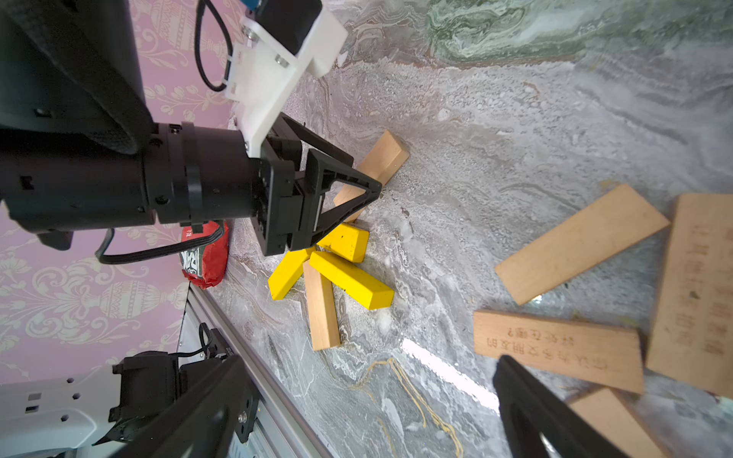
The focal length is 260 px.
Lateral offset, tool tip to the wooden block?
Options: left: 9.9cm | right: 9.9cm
right: 9.9cm
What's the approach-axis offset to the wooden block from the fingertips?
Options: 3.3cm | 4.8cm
3.3cm
